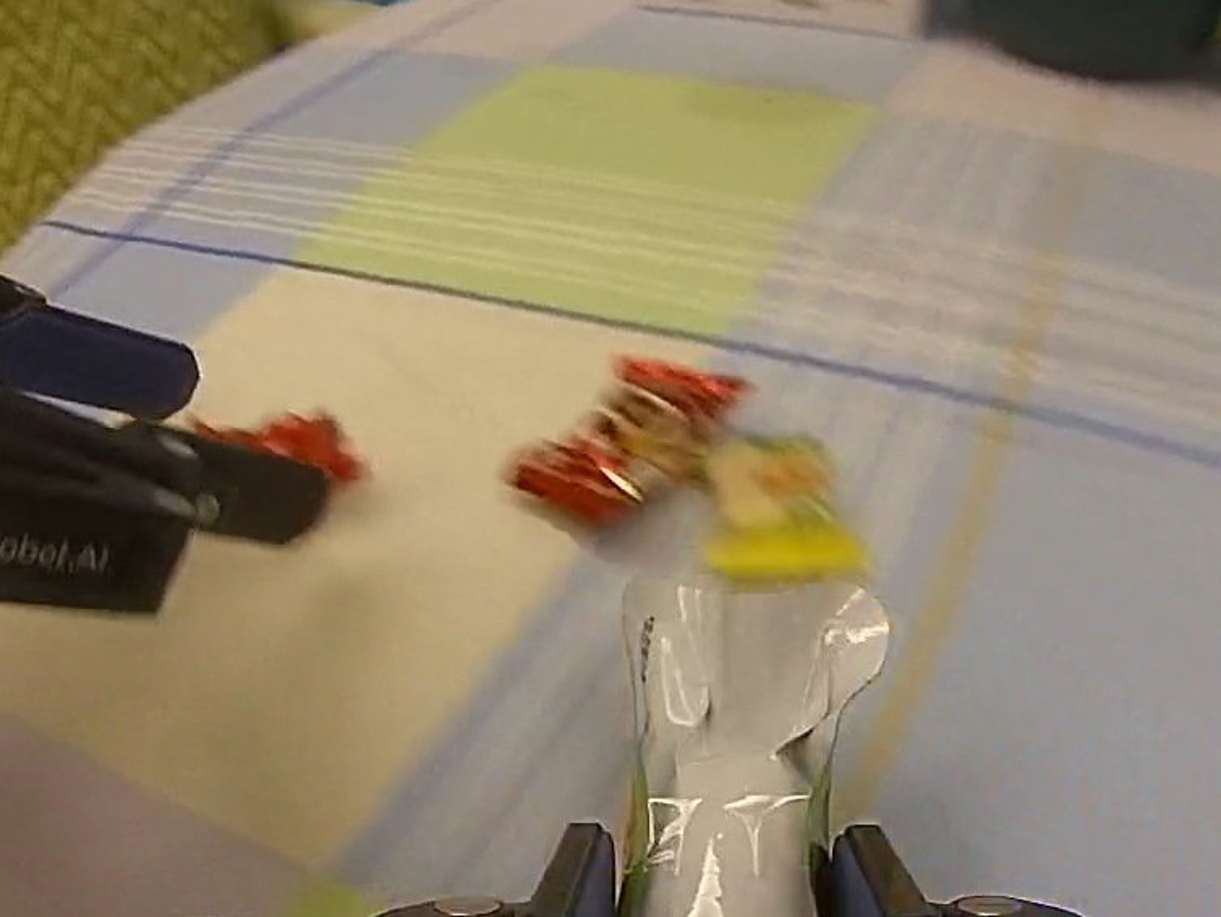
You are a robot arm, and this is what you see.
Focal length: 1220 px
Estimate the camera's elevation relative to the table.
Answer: 169 mm
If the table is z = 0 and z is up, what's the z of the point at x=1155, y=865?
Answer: 0 mm
